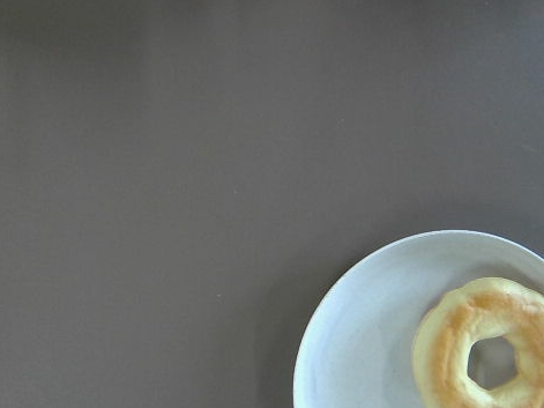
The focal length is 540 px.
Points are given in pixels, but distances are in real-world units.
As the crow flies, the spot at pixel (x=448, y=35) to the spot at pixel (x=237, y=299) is 22.9cm.
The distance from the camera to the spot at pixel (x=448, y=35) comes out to 36.5cm.
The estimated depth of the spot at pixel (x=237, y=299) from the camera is 36.2cm.
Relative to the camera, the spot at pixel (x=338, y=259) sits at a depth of 36.6cm.
